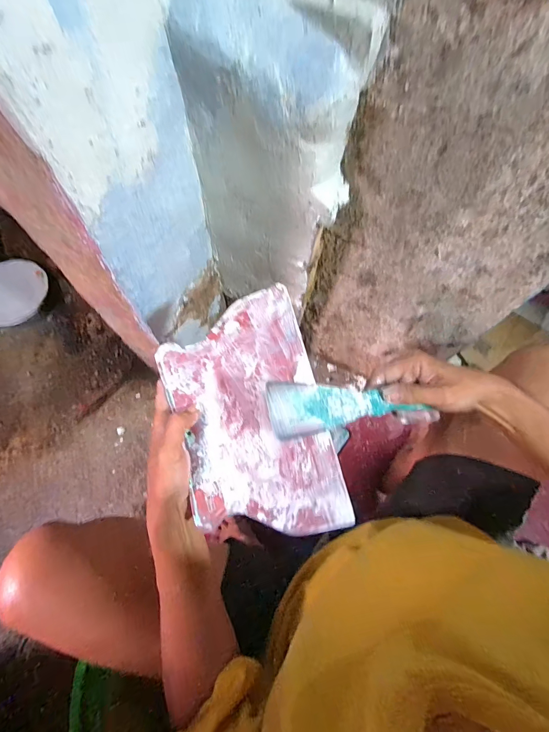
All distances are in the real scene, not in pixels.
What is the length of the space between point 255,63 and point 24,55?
0.620ft

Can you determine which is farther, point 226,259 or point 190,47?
point 226,259

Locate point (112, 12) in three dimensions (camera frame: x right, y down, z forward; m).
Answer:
(-0.122, -0.268, 0.260)

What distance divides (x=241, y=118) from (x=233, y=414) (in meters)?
0.306

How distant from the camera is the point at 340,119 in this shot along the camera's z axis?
348mm

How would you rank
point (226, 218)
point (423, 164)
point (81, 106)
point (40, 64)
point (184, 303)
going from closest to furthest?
1. point (40, 64)
2. point (81, 106)
3. point (423, 164)
4. point (226, 218)
5. point (184, 303)

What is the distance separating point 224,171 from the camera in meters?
0.432

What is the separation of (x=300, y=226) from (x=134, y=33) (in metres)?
0.247

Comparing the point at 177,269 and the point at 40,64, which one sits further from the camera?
the point at 177,269

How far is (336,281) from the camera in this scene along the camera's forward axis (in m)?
0.598

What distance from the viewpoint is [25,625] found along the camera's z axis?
34.1 centimetres

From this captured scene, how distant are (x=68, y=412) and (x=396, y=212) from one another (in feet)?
2.891

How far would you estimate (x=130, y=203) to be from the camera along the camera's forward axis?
1.182 feet

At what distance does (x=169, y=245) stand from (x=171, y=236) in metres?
0.013

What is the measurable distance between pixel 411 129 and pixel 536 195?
14.2 cm

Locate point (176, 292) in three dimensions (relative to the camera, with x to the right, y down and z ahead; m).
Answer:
(-0.158, -0.119, 0.553)

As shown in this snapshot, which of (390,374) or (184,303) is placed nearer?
(390,374)

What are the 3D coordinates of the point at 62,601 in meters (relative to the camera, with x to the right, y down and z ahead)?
(-0.234, 0.261, 0.379)

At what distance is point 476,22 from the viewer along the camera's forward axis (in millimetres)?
262

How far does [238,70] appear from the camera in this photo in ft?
1.043

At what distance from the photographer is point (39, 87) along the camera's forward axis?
23.5 centimetres

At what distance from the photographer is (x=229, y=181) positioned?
0.443 meters

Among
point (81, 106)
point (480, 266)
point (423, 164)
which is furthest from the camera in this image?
point (480, 266)
